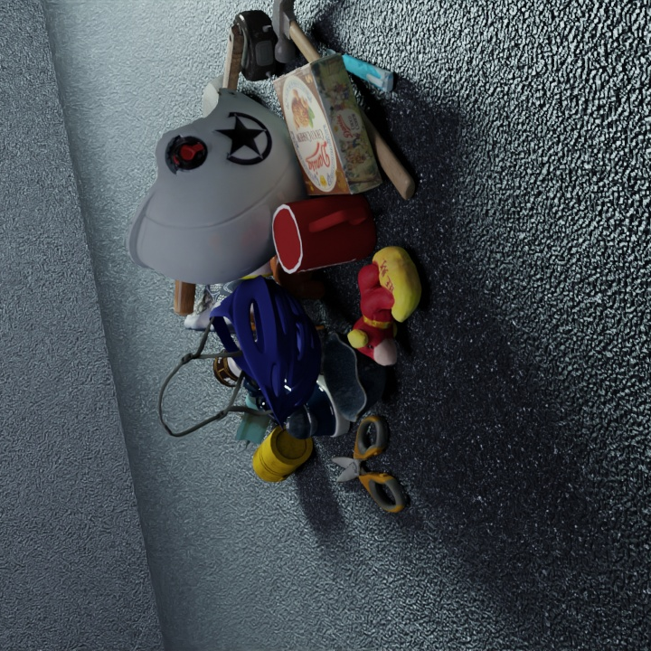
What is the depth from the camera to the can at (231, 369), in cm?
145.2
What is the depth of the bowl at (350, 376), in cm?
102.6
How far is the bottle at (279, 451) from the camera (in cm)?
136.1
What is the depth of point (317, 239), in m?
0.933
